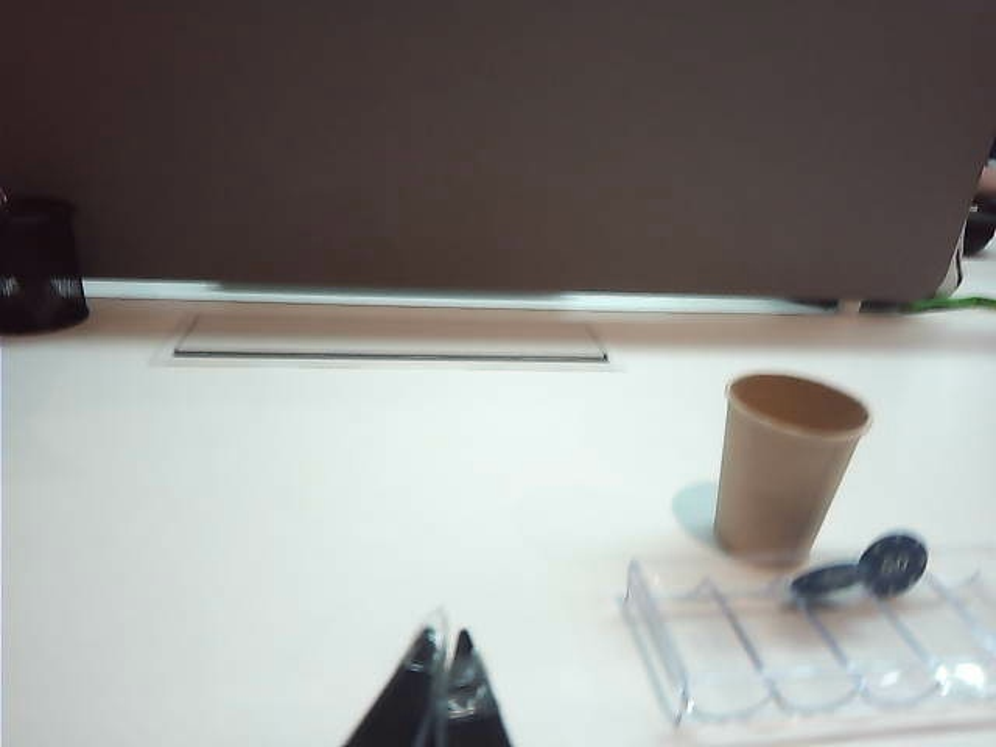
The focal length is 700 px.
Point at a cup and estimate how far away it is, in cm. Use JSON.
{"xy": [789, 469], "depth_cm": 35.6}
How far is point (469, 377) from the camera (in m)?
0.58
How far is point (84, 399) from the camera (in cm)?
50.5
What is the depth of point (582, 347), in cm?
66.5
